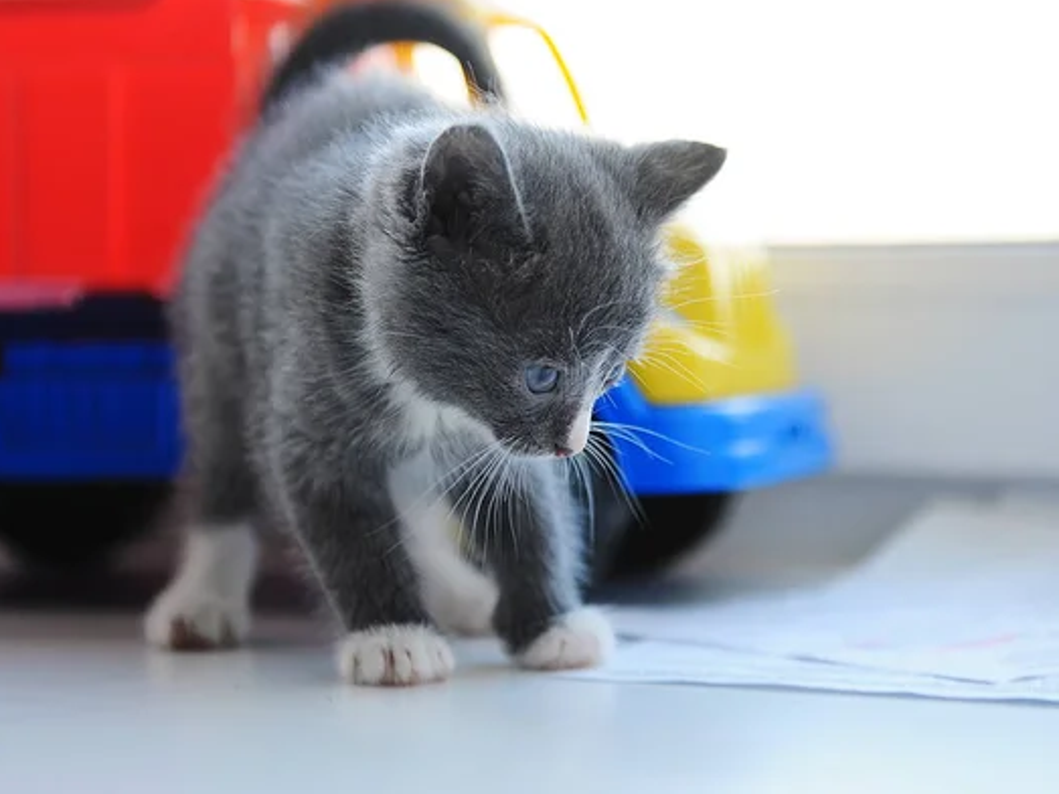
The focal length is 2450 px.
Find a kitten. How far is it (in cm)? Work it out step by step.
Pixel: (408, 367)
Edge pixels: (341, 671), (444, 21)
Apparent size = √((444 − 341)² + (671 − 21)²) = 658 px
Actual size ≈ 16.5 cm
Depth = focal length × actual size ÷ apparent size = 2450 × 16.5 ÷ 658 = 61.4 cm
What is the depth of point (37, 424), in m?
0.706
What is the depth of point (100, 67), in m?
0.746
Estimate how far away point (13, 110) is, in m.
0.758
